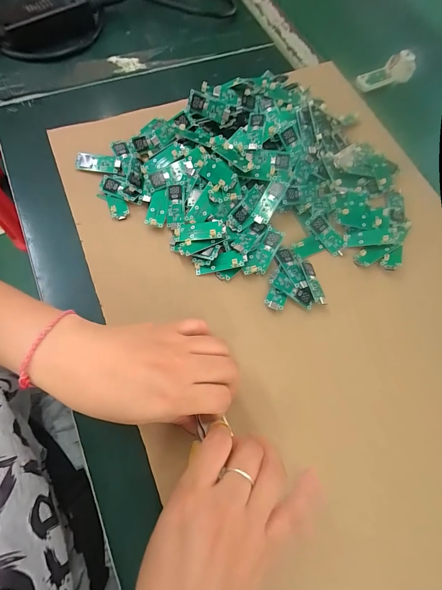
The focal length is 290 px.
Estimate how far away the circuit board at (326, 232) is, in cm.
30.6
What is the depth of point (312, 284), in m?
0.282
